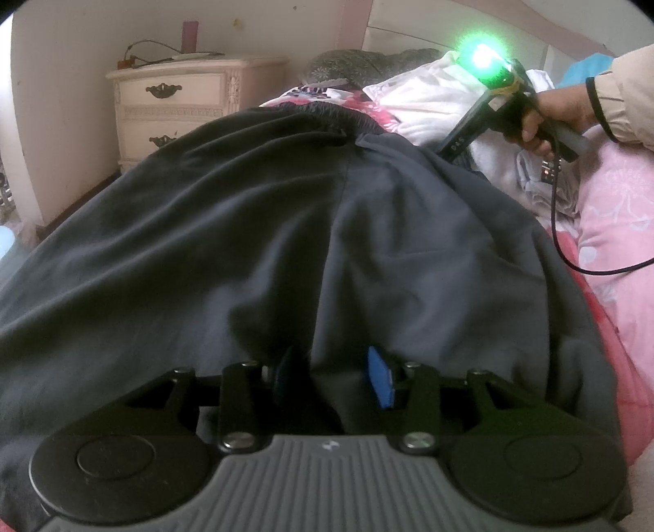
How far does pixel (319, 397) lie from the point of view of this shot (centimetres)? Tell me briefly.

From the lens, pixel (319, 397) is about 13.2 centimetres away.

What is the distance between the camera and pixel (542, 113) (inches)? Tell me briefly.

In camera coordinates, pixel (542, 113) has a depth of 10.0 inches.

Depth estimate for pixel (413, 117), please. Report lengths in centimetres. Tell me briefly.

Pixel (413, 117) has a depth from the camera of 45.9 centimetres.

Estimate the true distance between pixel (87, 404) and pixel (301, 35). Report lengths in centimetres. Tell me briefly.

The distance separating pixel (87, 404) and pixel (301, 35) is roughly 120.4 centimetres.

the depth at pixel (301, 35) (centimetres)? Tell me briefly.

Pixel (301, 35) appears at a camera distance of 85.0 centimetres.

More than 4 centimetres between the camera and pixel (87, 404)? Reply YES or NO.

YES

